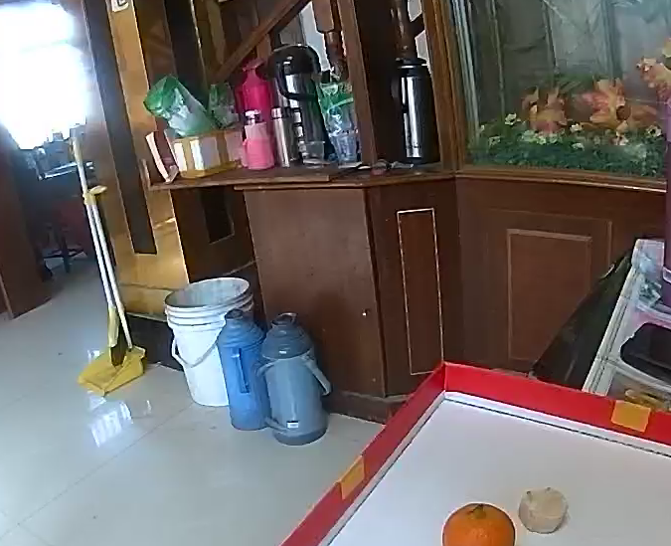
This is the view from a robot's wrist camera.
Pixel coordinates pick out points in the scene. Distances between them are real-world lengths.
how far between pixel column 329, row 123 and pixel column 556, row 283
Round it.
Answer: 3 ft
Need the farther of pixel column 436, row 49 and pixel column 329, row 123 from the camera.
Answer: pixel column 329, row 123
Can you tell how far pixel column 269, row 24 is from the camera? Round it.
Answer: 7 ft
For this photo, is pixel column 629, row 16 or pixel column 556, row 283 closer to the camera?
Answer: pixel column 629, row 16
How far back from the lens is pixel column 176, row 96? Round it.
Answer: 6 ft
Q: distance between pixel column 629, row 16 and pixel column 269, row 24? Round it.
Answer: 4 ft
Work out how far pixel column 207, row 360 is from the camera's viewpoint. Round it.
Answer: 6 ft
